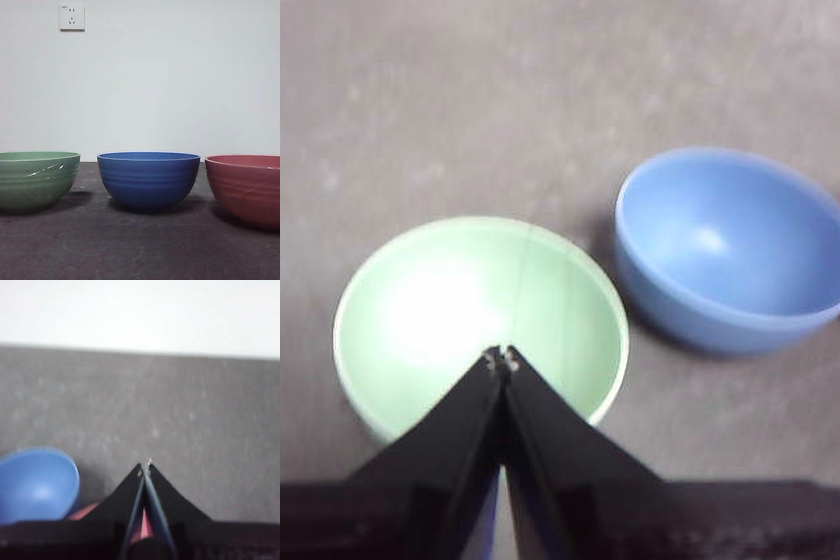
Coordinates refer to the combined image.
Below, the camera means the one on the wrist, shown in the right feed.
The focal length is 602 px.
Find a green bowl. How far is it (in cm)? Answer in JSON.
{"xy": [478, 322], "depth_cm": 38.3}
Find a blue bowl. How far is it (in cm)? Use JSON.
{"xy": [738, 248], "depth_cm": 44.0}
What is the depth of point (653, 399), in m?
0.370
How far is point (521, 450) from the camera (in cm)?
9.6
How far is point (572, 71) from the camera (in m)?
0.633
